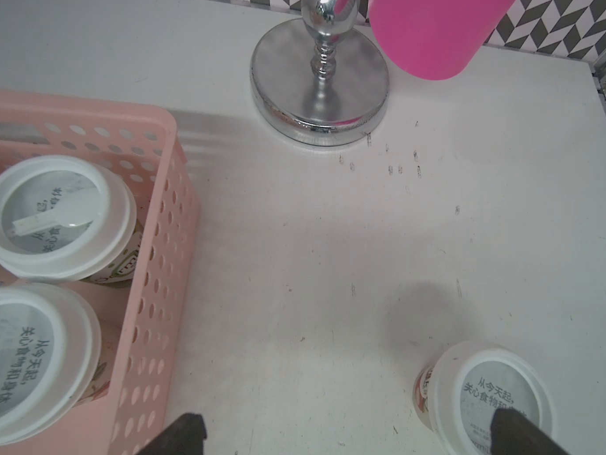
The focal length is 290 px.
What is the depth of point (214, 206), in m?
0.267
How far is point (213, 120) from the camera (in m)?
0.299
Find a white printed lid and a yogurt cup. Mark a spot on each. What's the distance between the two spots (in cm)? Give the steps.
White printed lid: at (482, 378), depth ≈ 18.2 cm
Yogurt cup: at (91, 252), depth ≈ 16.6 cm
Difference across the image ≈ 23.9 cm
Depth difference = 18.2 - 16.6 = 1.6 cm
Total distance = √(difference across the image² + depth difference²) = √(23.9² + 1.6²) = 24.0 cm
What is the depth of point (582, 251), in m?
0.310
